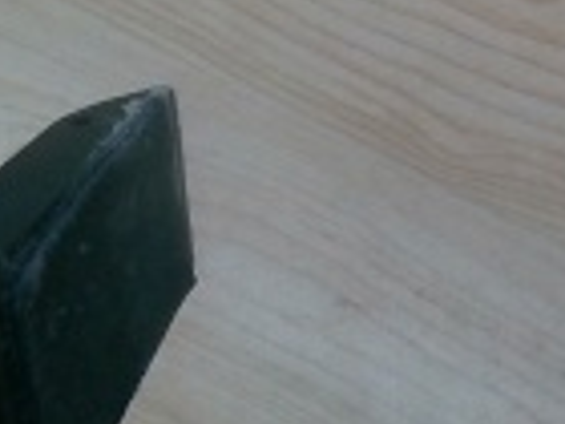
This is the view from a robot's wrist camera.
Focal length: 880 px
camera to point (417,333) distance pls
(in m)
0.208 meters
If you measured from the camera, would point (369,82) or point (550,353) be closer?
point (550,353)
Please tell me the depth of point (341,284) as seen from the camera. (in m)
0.216 meters
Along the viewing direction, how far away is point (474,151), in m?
0.230 meters
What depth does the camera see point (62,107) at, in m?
0.245 meters
